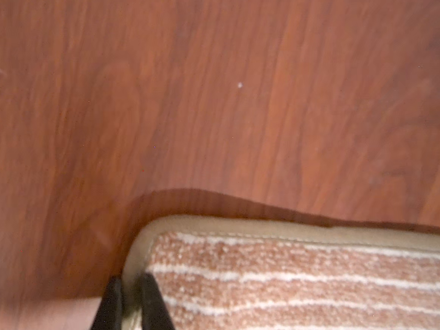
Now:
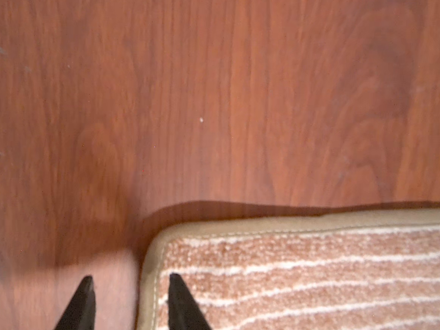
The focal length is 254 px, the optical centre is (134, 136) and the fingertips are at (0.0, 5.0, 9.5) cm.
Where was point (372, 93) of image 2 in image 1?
[423, 97]
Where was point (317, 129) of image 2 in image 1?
[359, 124]
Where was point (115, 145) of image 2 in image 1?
[138, 93]
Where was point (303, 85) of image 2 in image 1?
[354, 71]
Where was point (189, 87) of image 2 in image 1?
[233, 43]
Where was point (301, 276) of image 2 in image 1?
[299, 291]
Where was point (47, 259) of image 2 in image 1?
[37, 211]
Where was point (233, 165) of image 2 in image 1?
[264, 145]
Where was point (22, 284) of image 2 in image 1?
[4, 235]
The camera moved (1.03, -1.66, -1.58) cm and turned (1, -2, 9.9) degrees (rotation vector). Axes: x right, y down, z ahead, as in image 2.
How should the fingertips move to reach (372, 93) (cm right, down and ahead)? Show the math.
In image 1: (423, 97)
Lens distortion: small
Corrected for the turn = (423, 97) rotated by (-1, 2, -9.9) degrees = (432, 48)
Disparity in x = 432 - 372 = 60 px
Pixels from centre = 432 - 134 = 298 px
Depth = (focal length × move right - pixels from centre × move ahead) / disparity = (254 × 1.03 - 298 × (-1.58)) / 60 = (261.62 - (-470.84)) / 60 = 732.46 / 60 = 12.2 cm
Right of the camera = (x - centre x) × depth / focal length = (372 - 134) × 12.2 / 254 = 11.4 cm
Down from the camera = (y - centre y) × depth / focal length = (93 - 136) × 12.2 / 254 = -2.1 cm
From the fingertips = (right, down, depth) - fingertips = (11.4, -2.1, 12.2) - (0.0, 5.0, 9.5) = (11.4, -7.1, 2.7) cm
Between the fingers? no
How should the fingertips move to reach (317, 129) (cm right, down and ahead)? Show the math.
In image 1: (359, 124)
Lens distortion: small
Corrected for the turn = (359, 124) rotated by (-1, 2, -9.9) degrees = (370, 88)
Disparity in x = 370 - 317 = 53 px
Pixels from centre = 370 - 134 = 236 px
Depth = (focal length × move right - pixels from centre × move ahead) / disparity = (254 × 1.03 - 236 × (-1.58)) / 53 = (261.62 - (-372.88)) / 53 = 634.5 / 53 = 12.0 cm
Right of the camera = (x - centre x) × depth / focal length = (317 - 134) × 12.0 / 254 = 8.6 cm
Down from the camera = (y - centre y) × depth / focal length = (129 - 136) × 12.0 / 254 = -0.3 cm
From the fingertips = (right, down, depth) - fingertips = (8.6, -0.3, 12.0) - (0.0, 5.0, 9.5) = (8.6, -5.3, 2.5) cm
Between the fingers? no
